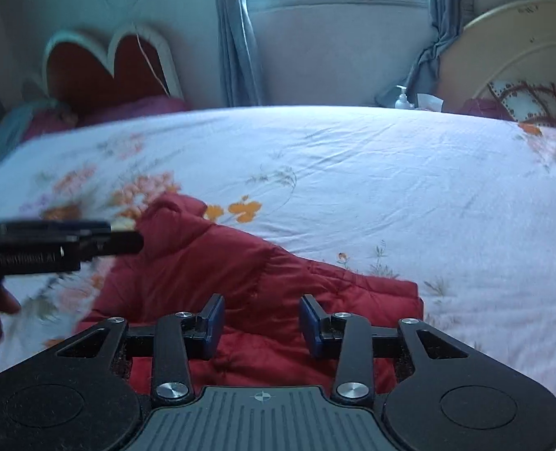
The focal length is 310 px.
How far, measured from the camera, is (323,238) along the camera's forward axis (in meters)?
0.30

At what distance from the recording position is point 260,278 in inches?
8.09

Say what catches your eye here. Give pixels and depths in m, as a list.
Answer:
- heart-shaped red headboard [110,62]: 1.258 m
- bedspread [387,190]: 0.339 m

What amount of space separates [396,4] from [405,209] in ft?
3.81

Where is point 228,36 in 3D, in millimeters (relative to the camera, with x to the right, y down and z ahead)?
(-192, -769, 1065)

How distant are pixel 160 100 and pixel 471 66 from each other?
1.46 meters

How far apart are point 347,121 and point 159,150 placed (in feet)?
1.07

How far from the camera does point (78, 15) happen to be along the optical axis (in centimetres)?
108.7

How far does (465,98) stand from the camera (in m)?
1.06

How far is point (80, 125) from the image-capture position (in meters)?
1.42

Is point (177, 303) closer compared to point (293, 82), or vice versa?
point (177, 303)

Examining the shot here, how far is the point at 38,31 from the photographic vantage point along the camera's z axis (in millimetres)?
1131

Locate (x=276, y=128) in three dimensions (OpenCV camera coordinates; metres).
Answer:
(-0.001, -0.163, 0.496)

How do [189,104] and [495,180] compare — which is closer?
[495,180]

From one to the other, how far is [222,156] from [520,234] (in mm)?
418

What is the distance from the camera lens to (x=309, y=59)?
120.9 cm

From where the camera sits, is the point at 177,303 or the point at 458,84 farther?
the point at 458,84

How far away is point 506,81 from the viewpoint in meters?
0.93
